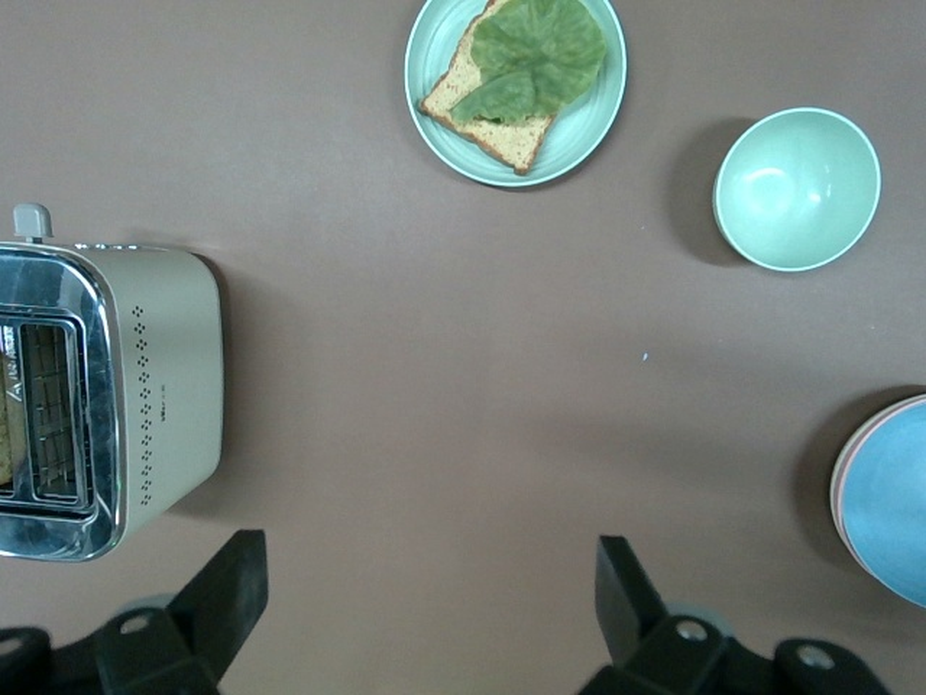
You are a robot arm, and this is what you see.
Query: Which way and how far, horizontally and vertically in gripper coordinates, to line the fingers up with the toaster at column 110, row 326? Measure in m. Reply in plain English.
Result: In gripper coordinates, pointing the fingers straight at the toaster at column 110, row 326 calls for a shift of 0.253 m to the left and 0.060 m up.
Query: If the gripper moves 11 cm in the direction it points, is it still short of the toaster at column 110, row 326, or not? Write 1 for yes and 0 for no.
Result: 1
